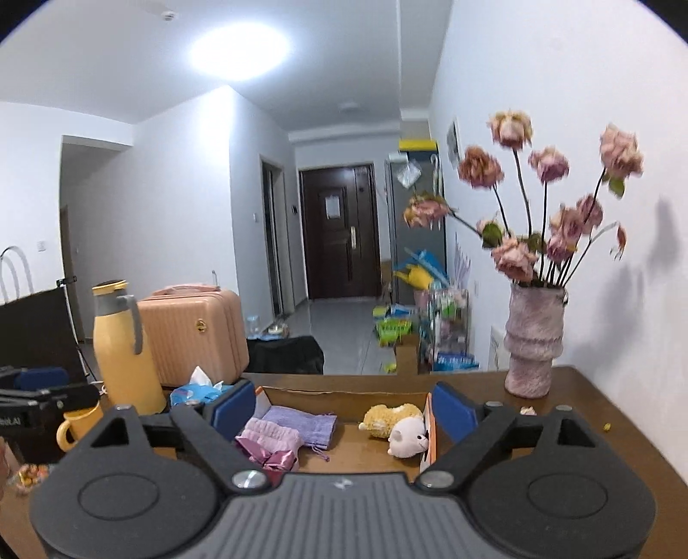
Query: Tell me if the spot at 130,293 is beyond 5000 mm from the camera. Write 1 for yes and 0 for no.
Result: 0
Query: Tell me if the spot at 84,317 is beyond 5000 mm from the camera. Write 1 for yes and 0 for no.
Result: 0
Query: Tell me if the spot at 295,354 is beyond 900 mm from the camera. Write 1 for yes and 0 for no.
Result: 1
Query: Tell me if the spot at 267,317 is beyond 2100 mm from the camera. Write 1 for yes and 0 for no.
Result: 1
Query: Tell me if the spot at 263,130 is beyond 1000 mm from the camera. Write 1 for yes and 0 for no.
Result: 1
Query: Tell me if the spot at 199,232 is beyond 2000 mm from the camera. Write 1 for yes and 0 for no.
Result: 1
